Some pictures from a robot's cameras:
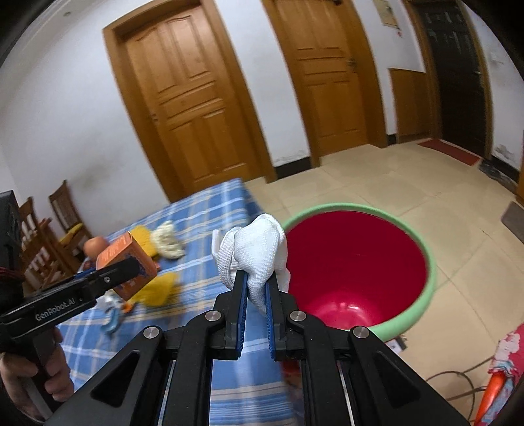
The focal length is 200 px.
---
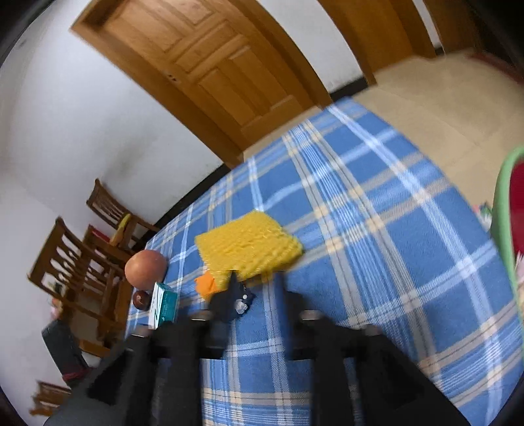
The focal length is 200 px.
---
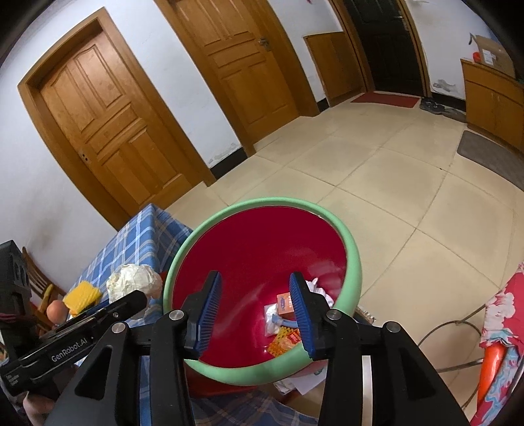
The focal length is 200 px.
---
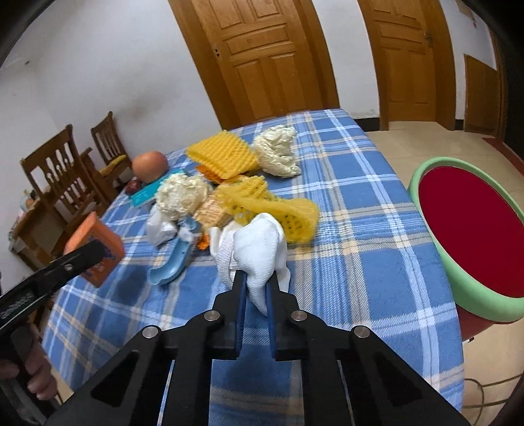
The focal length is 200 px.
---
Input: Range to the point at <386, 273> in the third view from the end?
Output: roughly 115 mm
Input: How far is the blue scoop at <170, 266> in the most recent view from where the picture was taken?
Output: roughly 176 mm
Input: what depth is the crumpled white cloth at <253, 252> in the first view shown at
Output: roughly 117 mm
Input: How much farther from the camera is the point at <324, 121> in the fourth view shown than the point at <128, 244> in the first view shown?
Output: 170 mm
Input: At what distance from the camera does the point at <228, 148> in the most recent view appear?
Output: roughly 244 mm
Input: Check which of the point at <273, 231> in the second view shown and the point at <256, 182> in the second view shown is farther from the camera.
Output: the point at <256, 182> in the second view shown
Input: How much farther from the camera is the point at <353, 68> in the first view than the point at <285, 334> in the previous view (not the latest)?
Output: 1115 mm
